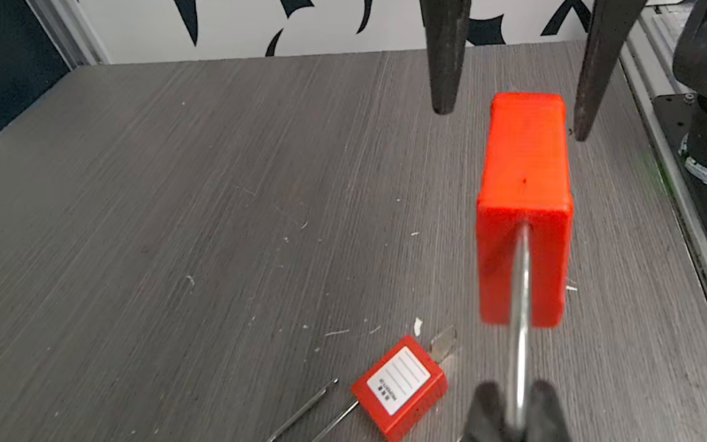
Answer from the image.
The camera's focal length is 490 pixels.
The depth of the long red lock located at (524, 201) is 98 mm.
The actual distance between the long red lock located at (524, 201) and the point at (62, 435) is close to 383 mm.
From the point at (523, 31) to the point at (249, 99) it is 370 mm.
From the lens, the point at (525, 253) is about 98 mm away.
